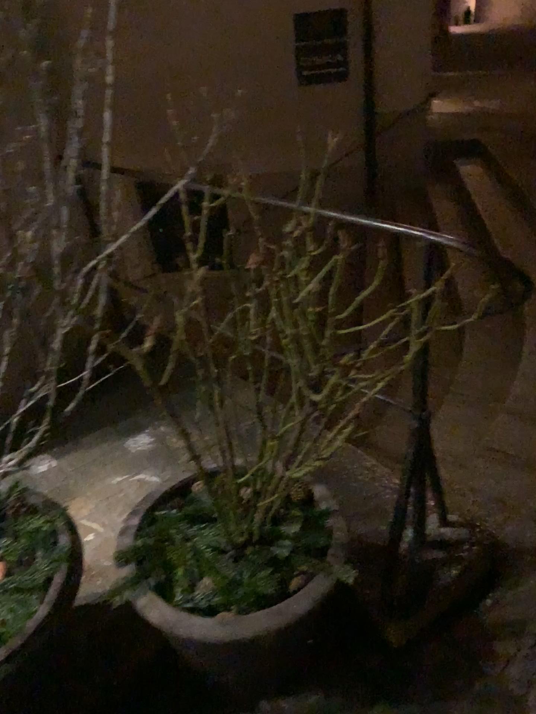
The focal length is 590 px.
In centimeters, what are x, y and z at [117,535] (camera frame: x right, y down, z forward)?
(-43, 54, 172)

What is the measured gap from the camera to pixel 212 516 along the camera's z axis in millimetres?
1318

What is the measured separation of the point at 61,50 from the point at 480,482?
1937mm

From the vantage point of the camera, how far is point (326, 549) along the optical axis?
1249 millimetres

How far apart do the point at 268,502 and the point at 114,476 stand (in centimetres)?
92

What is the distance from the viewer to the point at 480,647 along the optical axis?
4.75ft

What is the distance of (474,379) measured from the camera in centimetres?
310

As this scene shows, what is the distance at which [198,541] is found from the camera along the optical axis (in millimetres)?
1263

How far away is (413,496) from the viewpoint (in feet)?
5.31

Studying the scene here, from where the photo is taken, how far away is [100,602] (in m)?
1.23

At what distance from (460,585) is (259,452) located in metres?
0.78

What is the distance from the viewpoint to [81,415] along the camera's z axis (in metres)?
2.29

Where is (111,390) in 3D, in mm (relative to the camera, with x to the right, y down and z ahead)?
(-635, 169, 2436)

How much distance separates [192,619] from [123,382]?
1.48m

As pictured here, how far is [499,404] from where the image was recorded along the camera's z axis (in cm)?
264

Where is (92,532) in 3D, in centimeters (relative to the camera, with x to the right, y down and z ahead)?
(-44, 47, 151)
